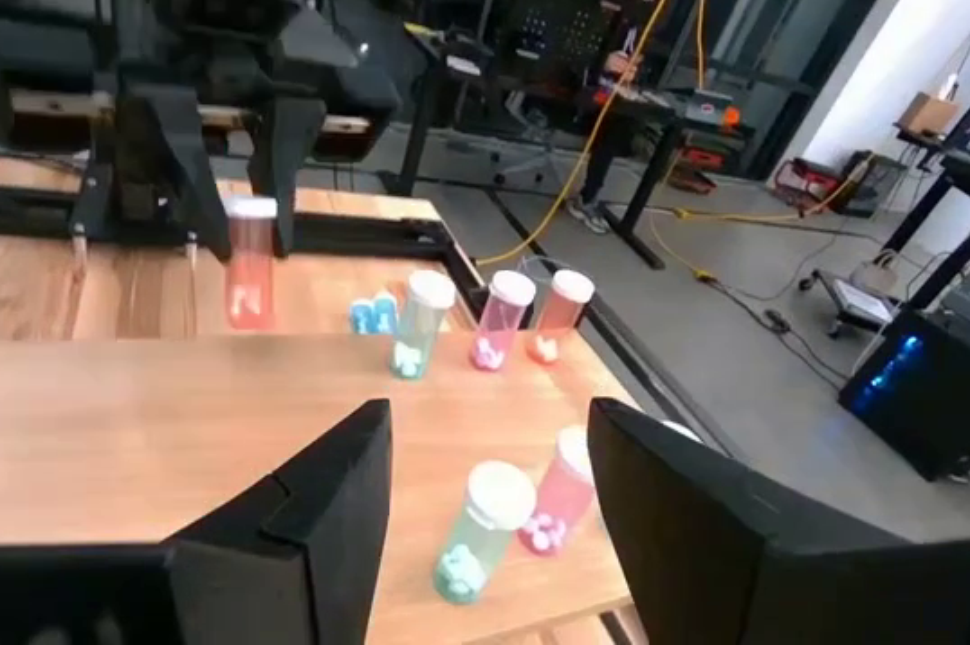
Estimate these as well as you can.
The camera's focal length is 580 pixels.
the pink bottle at x=511, y=287 depth along approach from fingertips: 23.7 centimetres
the pink bottle at x=511, y=287 horizontal side vs hand: Right
